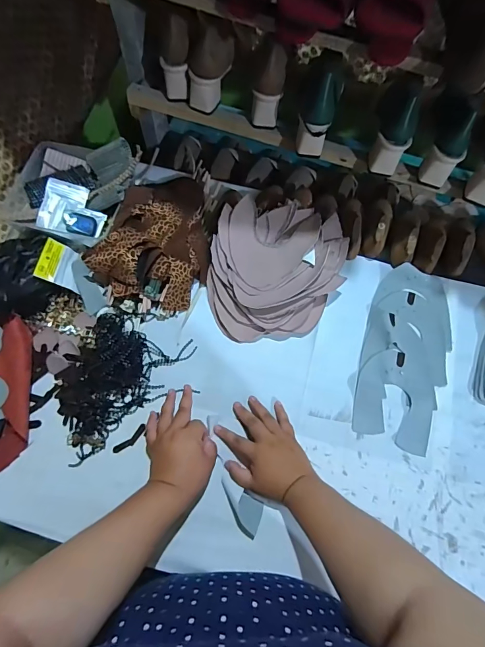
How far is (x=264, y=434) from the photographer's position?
562 millimetres

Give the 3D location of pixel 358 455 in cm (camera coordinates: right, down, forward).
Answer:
(18.6, 21.1, 59.6)

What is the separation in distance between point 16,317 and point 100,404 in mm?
188

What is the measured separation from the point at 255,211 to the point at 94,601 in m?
0.607

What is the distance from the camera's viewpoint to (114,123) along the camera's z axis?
1.068 meters

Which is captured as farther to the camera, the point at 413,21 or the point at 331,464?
the point at 331,464

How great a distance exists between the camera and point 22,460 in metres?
0.574

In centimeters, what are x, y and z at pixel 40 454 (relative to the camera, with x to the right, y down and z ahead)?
(-31.2, 20.2, 57.7)

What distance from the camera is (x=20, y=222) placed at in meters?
0.670

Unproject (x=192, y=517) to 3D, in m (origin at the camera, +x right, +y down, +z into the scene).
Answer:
(-0.074, 0.287, 0.551)

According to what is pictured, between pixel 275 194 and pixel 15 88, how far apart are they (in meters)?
0.541

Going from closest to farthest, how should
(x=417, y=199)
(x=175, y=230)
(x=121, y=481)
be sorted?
1. (x=121, y=481)
2. (x=175, y=230)
3. (x=417, y=199)

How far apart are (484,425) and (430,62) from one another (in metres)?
0.558

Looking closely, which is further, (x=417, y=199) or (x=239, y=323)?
(x=417, y=199)

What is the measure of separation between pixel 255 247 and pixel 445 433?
451mm

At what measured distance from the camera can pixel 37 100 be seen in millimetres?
771

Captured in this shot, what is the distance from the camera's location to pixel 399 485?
1.915 feet

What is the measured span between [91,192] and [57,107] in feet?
0.968

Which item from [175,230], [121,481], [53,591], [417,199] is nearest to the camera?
[53,591]

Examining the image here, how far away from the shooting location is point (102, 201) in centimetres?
68.3

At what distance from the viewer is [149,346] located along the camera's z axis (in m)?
0.644

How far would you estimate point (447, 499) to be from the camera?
0.581 m
